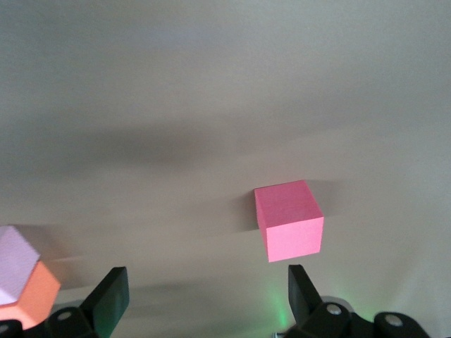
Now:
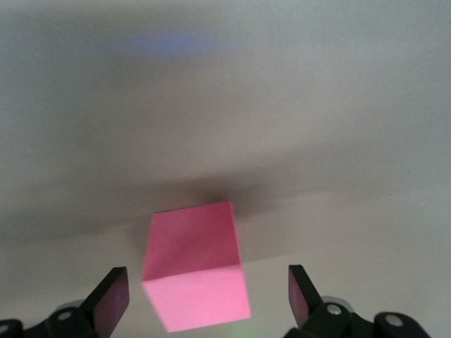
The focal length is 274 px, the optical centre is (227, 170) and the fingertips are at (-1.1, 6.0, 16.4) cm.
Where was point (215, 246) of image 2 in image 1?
[305, 207]
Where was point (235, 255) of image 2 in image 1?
[319, 212]
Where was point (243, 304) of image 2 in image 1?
[317, 243]
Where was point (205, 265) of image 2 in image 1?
[302, 218]
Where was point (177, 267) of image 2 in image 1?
[285, 219]
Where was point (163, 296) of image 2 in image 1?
[274, 237]
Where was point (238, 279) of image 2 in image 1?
[320, 226]
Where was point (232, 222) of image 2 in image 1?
[310, 193]
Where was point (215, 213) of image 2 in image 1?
[297, 187]
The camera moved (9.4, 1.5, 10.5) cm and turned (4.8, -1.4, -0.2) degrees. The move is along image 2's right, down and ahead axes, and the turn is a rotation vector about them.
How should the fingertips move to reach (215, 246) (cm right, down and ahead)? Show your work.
Same point in image 1: (305, 207)
Lens distortion: small
Without the rotation = (305, 207) rotated by (-4.8, 1.4, 0.2) degrees = (313, 231)
Shift in x = 313 - 215 = 98 px
Pixels from centre = 313 - 227 = 86 px
Depth = (focal length * move right - pixels from centre * move ahead) / shift = (274 * 9.4 - 86 * 10.5) / 98 = (2575.6 - 903) / 98 = 1672.6 / 98 = 17.1 cm
Right of the camera = (x - centre x) * depth / focal length = (215 - 227) * 17.1 / 274 = -0.7 cm
Down from the camera = (y - centre y) * depth / focal length = (246 - 170) * 17.1 / 274 = 4.7 cm
Offset = (right, down, depth) - fingertips = (-0.7, 4.7, 17.1) - (-1.1, 6.0, 16.4) = (0.4, -1.3, 0.7) cm
Is that point where the fingertips would close? maybe
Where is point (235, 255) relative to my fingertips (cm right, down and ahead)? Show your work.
Same point in image 1: (319, 212)
Lens distortion: small
Without the rotation = (319, 212) rotated by (-4.8, 1.4, 0.2) degrees = (328, 237)
Shift in x = 328 - 235 = 93 px
Pixels from centre = 328 - 227 = 101 px
Depth = (focal length * move right - pixels from centre * move ahead) / shift = (274 * 9.4 - 101 * 10.5) / 93 = (2575.6 - 1060.5) / 93 = 1515.1 / 93 = 16.3 cm
Right of the camera = (x - centre x) * depth / focal length = (235 - 227) * 16.3 / 274 = 0.5 cm
Down from the camera = (y - centre y) * depth / focal length = (255 - 170) * 16.3 / 274 = 5.1 cm
Offset = (right, down, depth) - fingertips = (0.5, 5.1, 16.3) - (-1.1, 6.0, 16.4) = (1.6, -0.9, -0.1) cm
Is that point where the fingertips would close? yes
